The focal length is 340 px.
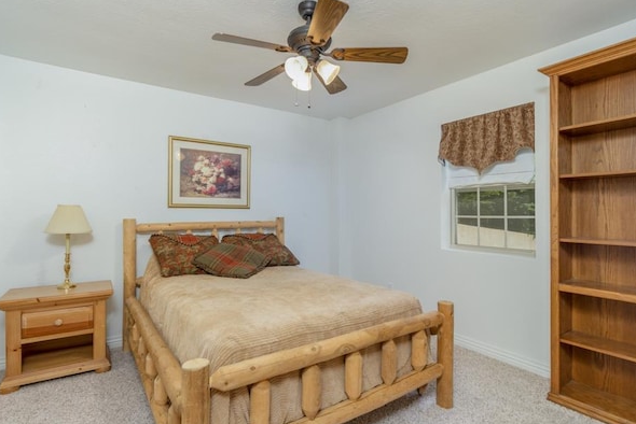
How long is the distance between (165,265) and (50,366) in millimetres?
1030

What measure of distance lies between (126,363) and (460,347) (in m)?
2.87

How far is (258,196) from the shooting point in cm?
386

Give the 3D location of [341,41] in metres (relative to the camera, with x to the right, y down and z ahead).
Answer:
(0.16, -1.19, 2.41)

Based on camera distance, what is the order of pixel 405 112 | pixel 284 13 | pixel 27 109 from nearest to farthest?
1. pixel 284 13
2. pixel 27 109
3. pixel 405 112

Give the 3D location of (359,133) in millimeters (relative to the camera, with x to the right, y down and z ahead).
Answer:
(503, -957, 4252)

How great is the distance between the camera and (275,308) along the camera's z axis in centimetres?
185

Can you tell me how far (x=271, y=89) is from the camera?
3.37 m

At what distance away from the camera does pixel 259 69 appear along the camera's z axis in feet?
9.42

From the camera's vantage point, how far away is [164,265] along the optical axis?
2788 millimetres

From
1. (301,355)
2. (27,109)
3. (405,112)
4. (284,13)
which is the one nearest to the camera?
(301,355)

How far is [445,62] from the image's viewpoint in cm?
281

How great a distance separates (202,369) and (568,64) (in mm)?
2619

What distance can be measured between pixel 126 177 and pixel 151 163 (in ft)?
0.84

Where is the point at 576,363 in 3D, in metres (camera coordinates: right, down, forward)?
(1.74, 1.02, 2.36)

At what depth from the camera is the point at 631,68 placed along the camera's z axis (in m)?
2.18

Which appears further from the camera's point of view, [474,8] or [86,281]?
[86,281]

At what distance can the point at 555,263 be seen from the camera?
224 centimetres

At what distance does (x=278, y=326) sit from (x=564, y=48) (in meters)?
2.77

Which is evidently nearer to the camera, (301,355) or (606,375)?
(301,355)

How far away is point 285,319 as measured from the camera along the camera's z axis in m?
1.68

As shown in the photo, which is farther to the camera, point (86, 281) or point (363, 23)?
point (86, 281)

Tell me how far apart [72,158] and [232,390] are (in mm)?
2576
